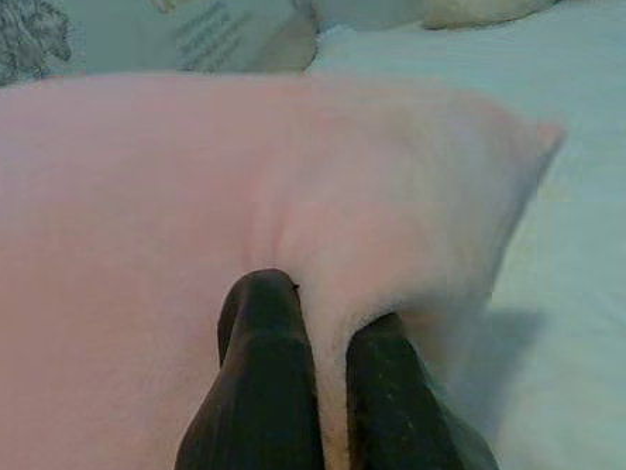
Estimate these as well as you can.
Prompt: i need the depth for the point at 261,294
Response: About 8.0cm.

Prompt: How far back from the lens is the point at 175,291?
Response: About 11.2cm.

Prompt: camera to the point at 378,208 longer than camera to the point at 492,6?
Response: No.

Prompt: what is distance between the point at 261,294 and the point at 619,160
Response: About 54.9cm.

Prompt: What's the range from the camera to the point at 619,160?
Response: About 54.5cm.

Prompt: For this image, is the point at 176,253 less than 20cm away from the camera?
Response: Yes.

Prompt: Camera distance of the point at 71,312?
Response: About 11.0cm.

